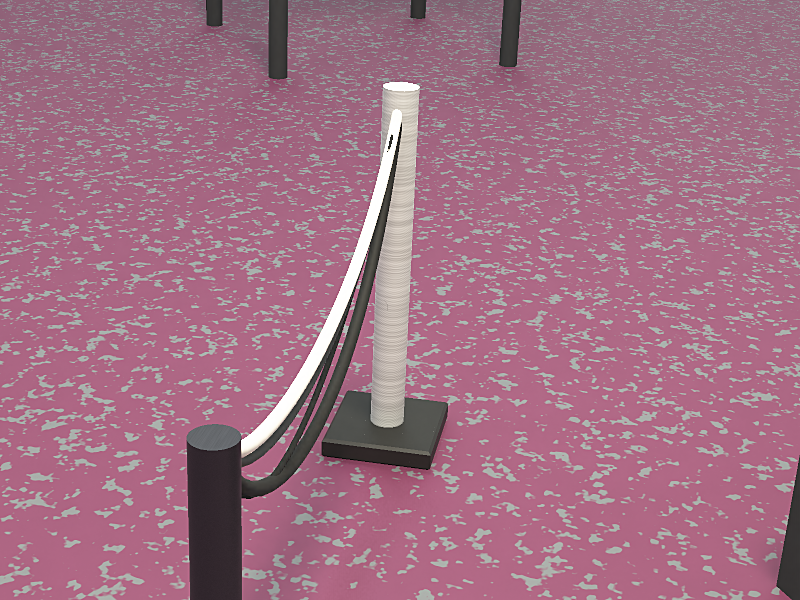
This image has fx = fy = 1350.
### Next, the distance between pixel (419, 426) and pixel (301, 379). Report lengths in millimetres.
308

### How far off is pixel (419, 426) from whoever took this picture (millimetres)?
996

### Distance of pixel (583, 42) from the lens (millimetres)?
2330

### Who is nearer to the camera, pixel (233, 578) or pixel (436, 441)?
pixel (233, 578)

